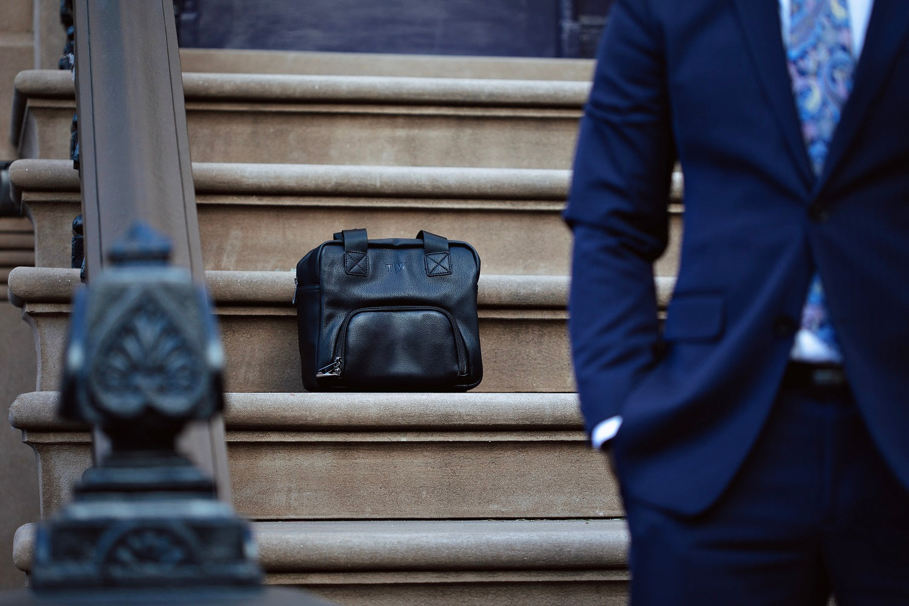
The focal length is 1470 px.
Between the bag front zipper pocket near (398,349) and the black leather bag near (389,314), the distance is 0.07 metres.
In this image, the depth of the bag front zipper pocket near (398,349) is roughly 2.88 metres.
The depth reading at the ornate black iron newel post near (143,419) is 1.62 metres.
